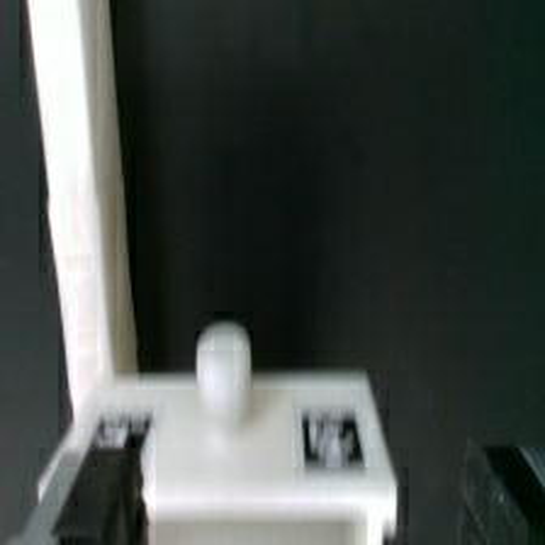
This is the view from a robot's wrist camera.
- Need depth of point (220, 40) from the camera. No need to be exact.
- 183 millimeters.
- depth of point (521, 200)
No need to be exact.
- 195 millimeters.
- What distance separates point (334, 169) from the camera? No need to be exact.
- 193 millimeters.
- Give me the range from the camera to point (205, 307). No need to be exact.
- 206 millimeters.
- please estimate depth for point (439, 137)
No need to be exact.
- 190 millimeters.
- Give me the range from the camera to point (329, 171). No need to be exact.
- 193 millimeters.
- Find the distance between point (400, 349) and the camera. No need to be exact.
- 210 millimeters.
